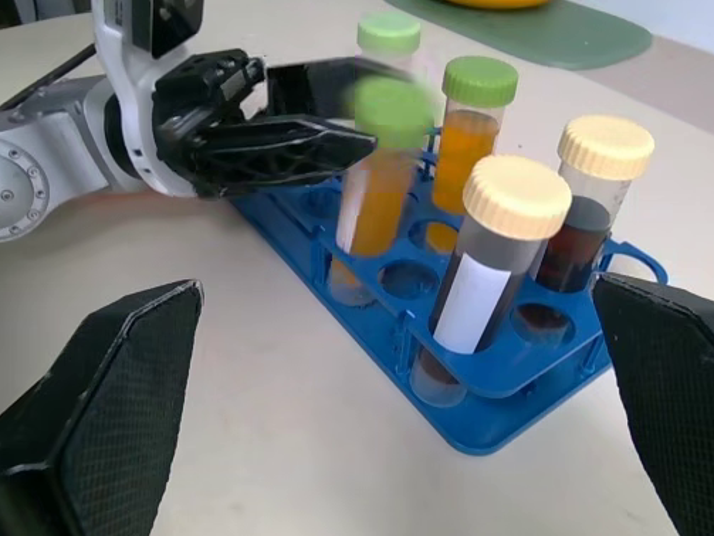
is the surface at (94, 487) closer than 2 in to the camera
no
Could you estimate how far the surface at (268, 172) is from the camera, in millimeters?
241 mm
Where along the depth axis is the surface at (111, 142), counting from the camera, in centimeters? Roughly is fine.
27 cm
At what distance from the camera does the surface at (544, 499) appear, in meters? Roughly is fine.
0.23 m
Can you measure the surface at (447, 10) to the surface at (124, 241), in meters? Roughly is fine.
0.54 m
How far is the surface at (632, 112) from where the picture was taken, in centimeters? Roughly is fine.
51 cm
